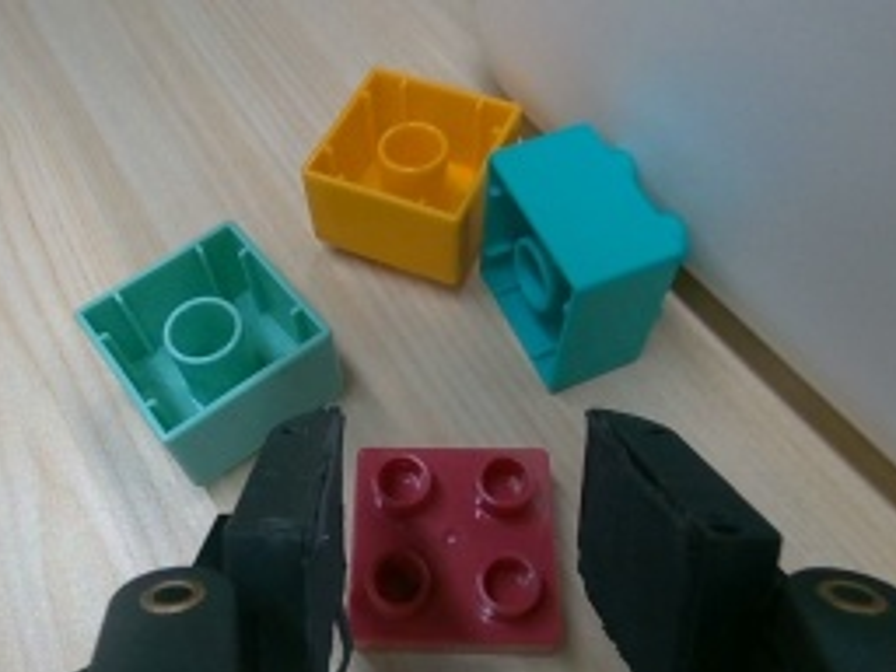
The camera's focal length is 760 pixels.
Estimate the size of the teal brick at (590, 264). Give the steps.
Real span ≈ 4.1 cm
Edge pixels: (529, 141), (635, 353)
Span in pixels = √((635 − 529)² + (353 − 141)²) = 237 px
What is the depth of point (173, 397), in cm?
13.5
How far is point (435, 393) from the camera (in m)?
0.142
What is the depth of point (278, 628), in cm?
7.0
